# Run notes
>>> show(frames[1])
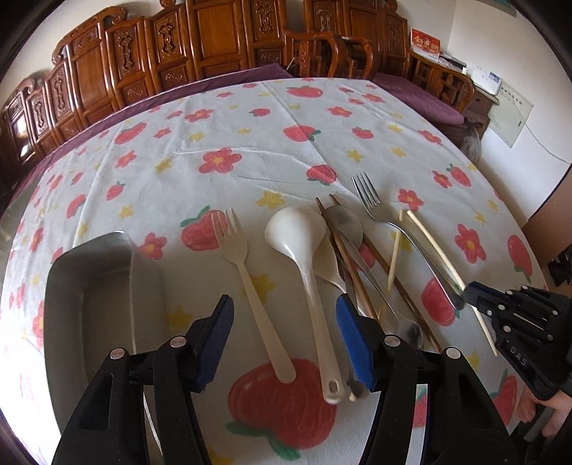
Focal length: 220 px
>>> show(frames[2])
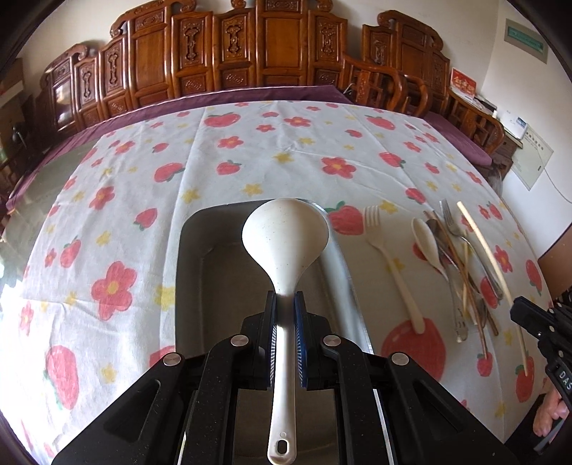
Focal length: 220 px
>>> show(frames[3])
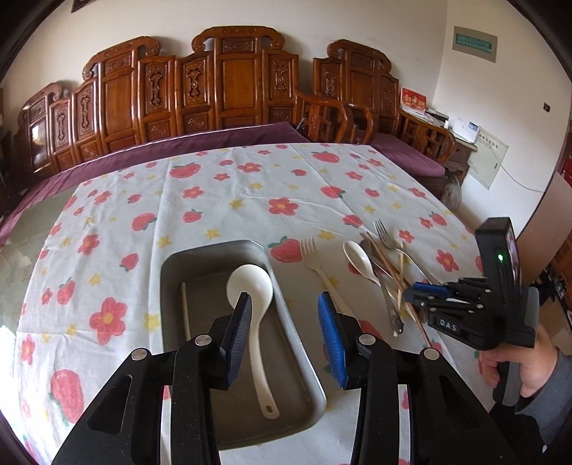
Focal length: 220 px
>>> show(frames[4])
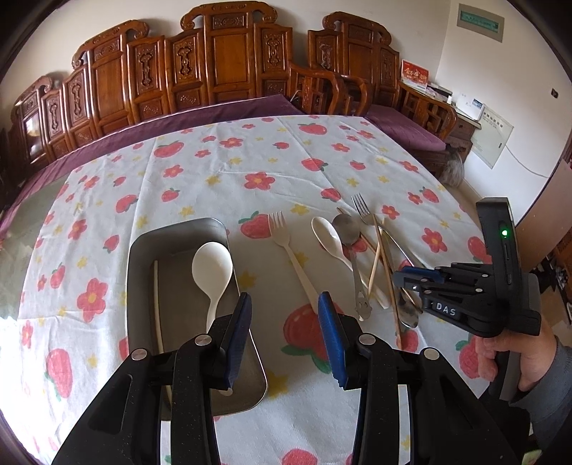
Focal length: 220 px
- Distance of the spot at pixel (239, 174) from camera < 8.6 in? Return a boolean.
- false
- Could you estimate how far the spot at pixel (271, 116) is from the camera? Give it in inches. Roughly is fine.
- 23 in
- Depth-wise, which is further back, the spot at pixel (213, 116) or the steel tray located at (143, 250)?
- the spot at pixel (213, 116)
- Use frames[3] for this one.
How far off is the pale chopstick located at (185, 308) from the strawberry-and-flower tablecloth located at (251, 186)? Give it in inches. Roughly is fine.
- 11 in
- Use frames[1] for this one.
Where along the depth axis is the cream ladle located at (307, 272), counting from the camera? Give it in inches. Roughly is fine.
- 7 in
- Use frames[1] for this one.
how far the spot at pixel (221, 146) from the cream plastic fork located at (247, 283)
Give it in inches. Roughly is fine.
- 8 in
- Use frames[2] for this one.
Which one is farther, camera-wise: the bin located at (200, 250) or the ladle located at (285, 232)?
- the bin
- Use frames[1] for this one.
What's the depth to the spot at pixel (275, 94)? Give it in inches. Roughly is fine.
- 15 in
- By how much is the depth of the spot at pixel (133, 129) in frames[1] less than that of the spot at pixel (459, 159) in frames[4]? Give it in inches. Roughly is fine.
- 36 in
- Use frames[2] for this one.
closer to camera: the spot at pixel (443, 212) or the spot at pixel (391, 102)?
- the spot at pixel (443, 212)
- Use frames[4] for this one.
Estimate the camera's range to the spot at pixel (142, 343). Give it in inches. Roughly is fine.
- 7 in
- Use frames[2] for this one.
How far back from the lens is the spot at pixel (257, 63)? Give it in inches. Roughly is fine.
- 33 in
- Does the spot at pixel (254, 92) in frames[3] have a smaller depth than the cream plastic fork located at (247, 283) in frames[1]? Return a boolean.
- false
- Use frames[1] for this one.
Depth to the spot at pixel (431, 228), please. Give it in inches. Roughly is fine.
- 8 in
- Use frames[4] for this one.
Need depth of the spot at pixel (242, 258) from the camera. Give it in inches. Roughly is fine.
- 11 in
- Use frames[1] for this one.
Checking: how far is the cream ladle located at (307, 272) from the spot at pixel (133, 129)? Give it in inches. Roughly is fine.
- 18 in
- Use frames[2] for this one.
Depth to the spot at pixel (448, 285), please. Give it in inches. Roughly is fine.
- 8 in
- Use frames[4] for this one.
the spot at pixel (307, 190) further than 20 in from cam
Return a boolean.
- false
